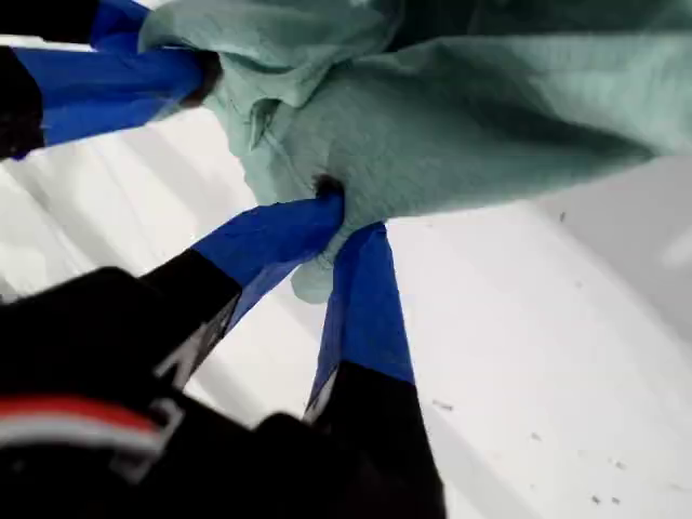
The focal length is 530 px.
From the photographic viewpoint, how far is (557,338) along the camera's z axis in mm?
257

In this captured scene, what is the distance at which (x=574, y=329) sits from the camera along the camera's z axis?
0.818 ft

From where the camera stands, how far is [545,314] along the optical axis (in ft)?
0.837

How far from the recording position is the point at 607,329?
0.787 ft

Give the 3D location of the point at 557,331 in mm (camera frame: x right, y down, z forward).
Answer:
(103, 35, 255)

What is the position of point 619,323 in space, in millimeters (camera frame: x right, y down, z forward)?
(122, 28, 235)

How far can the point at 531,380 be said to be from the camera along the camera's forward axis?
0.911 feet

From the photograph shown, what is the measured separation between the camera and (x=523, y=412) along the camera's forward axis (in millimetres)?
291

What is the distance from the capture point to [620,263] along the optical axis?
0.737 ft

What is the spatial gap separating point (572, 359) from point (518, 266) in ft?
0.171

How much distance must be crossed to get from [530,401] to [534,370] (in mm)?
22

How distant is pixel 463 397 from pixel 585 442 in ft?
0.218

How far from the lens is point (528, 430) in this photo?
0.293 m

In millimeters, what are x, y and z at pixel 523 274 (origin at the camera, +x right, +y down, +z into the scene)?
(86, 7, 253)

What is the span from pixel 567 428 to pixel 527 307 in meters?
0.072

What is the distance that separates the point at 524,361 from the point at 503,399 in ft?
0.108

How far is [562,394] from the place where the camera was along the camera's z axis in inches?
10.59

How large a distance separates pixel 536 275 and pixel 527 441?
0.105 meters
